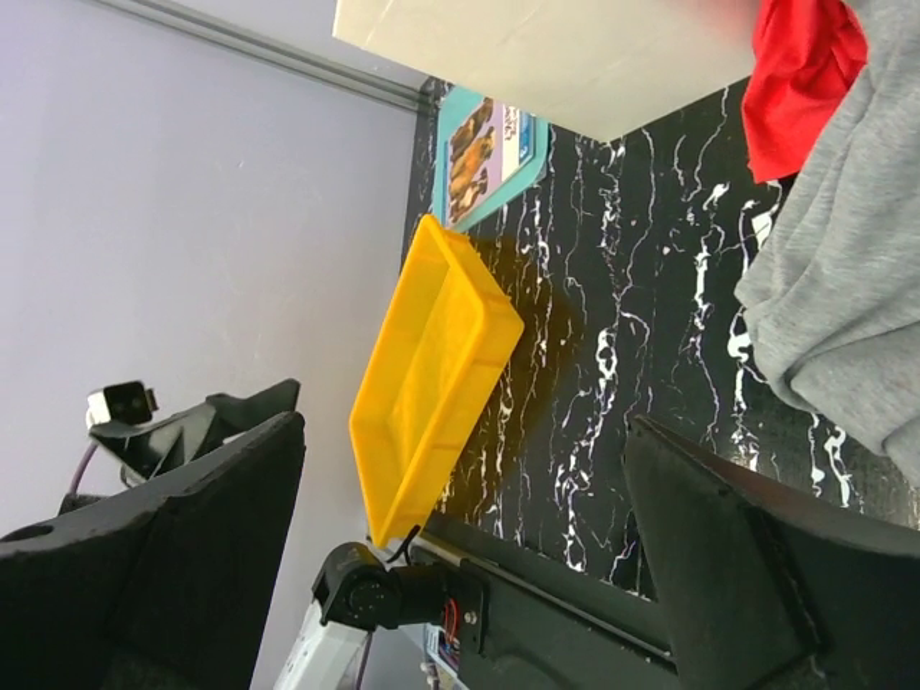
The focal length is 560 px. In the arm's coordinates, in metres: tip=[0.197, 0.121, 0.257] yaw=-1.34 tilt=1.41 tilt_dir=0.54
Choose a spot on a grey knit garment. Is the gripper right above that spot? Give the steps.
Grey knit garment: at (828, 293)
Where the gripper would land: (889, 471)
Offset right in the image ≈ 0.005 m (measured in the arm's xy plane; from this camera angle, the point appears left of the landing spot)
Offset up in the image ≈ 0.077 m
Image right, in the arm's axes = (cos(yaw), sin(yaw)) = (cos(-1.34), sin(-1.34)) = (0.229, -0.973)
Image up, in the arm's axes = (-sin(yaw), cos(yaw)) = (0.973, 0.229)
Move = offset right * image right + offset up * image up = 0.005 * (0.229, -0.973) + 0.077 * (0.973, 0.229) = (0.076, 0.013) m
Goal = tip + move = (0.197, 0.121) + (0.076, 0.013) = (0.273, 0.134) m
Length of the move = sqrt(0.076^2 + 0.013^2) = 0.077 m
Lined up (within 0.02 m)? 0.077 >= 0.02, so no
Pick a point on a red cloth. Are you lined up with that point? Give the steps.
Red cloth: at (810, 42)
Where the gripper would land: (889, 471)
Offset right in the image ≈ 0.024 m (measured in the arm's xy plane; from this camera angle, the point appears left of the landing spot)
Offset up in the image ≈ 0.212 m
Image right, in the arm's axes = (cos(yaw), sin(yaw)) = (cos(-1.34), sin(-1.34)) = (0.229, -0.973)
Image up, in the arm's axes = (-sin(yaw), cos(yaw)) = (0.973, 0.229)
Move = offset right * image right + offset up * image up = 0.024 * (0.229, -0.973) + 0.212 * (0.973, 0.229) = (0.212, 0.025) m
Goal = tip + move = (0.197, 0.121) + (0.212, 0.025) = (0.409, 0.146) m
Length of the move = sqrt(0.212^2 + 0.025^2) = 0.213 m
Lined up (within 0.02 m)? 0.213 >= 0.02, so no
